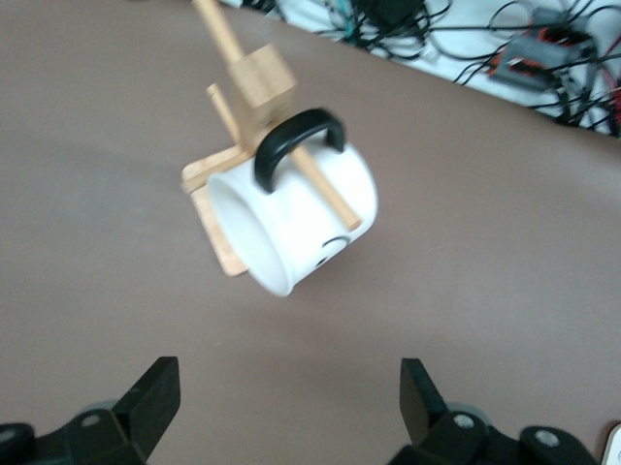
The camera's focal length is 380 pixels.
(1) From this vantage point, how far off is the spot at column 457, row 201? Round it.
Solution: Approx. 57 cm.
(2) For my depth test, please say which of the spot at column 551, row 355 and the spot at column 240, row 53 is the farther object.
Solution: The spot at column 551, row 355.
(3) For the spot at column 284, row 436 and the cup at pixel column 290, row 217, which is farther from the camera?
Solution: The spot at column 284, row 436.
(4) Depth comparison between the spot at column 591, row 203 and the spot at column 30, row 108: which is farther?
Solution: The spot at column 591, row 203.
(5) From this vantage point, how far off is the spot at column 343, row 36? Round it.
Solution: Approx. 56 cm.
